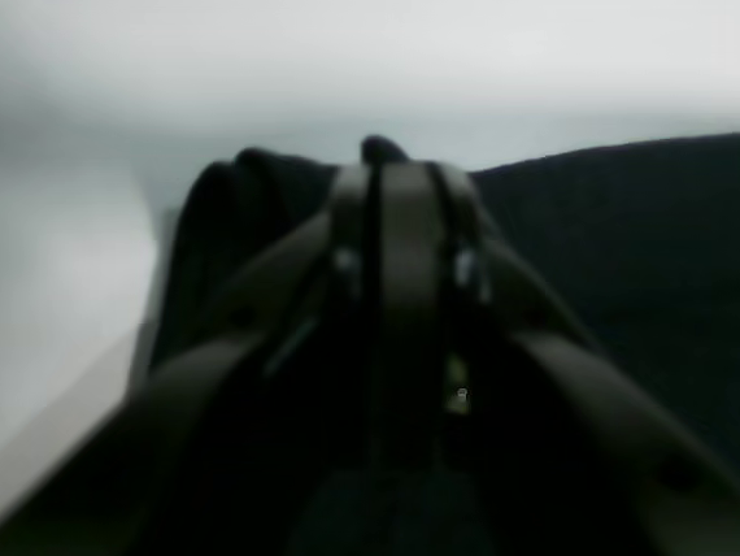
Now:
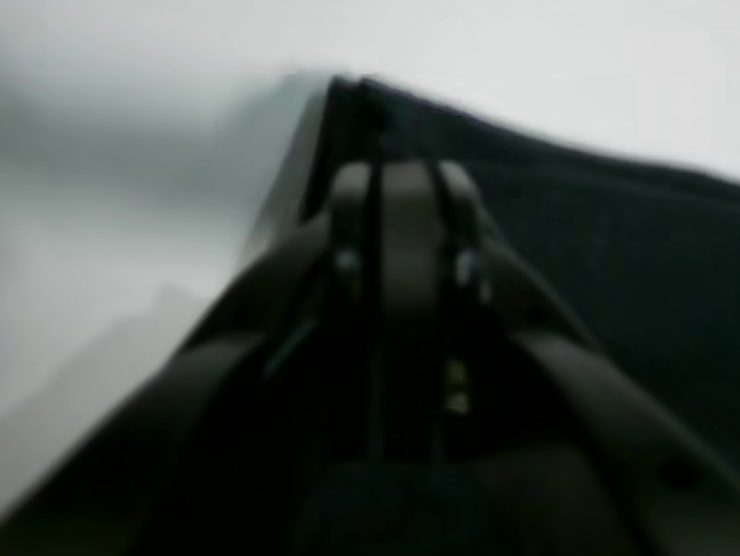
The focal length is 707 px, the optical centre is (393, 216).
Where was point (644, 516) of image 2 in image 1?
on the gripper
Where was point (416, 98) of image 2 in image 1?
hidden
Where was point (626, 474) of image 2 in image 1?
on the gripper
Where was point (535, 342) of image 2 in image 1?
on the gripper
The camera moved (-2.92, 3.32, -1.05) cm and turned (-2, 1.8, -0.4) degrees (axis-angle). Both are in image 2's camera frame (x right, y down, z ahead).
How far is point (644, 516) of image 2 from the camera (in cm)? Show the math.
Same point in image 1: it moves with the camera, so can't triangulate
Depth ≈ 5.8 cm
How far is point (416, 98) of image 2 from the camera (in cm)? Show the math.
Same point in image 1: hidden, so can't triangulate
Depth ≈ 23.1 cm
